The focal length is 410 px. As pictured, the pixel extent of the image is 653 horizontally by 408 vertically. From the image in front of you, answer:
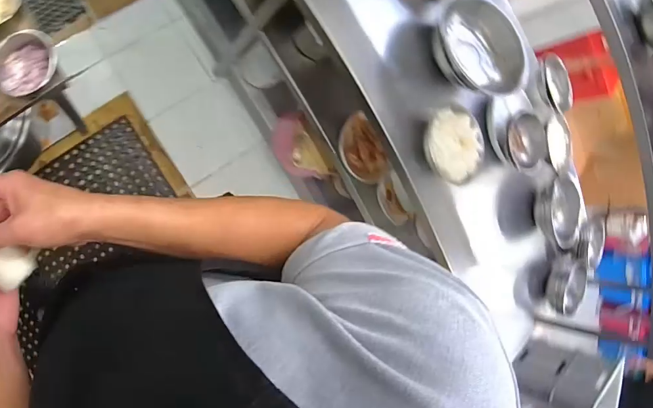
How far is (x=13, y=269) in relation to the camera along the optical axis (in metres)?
0.317

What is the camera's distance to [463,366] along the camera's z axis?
197 mm

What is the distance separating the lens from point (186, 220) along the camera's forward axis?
1.227 ft

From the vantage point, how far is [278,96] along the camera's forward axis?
1437 millimetres

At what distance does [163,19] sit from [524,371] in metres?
2.627

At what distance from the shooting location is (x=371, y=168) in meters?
1.203

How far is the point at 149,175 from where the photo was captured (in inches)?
55.25

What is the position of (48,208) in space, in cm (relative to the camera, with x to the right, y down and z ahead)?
(-24.5, 0.9, 30.0)

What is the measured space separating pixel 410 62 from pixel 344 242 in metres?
0.651

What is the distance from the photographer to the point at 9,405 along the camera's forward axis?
1.020ft

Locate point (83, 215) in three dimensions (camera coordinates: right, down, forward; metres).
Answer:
(-0.217, 0.014, 0.318)

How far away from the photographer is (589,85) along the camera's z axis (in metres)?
2.198

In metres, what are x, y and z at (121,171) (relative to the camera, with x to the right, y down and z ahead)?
(-0.760, -0.114, 1.374)

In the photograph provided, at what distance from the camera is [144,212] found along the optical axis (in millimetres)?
356

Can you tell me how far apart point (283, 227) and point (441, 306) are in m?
0.210
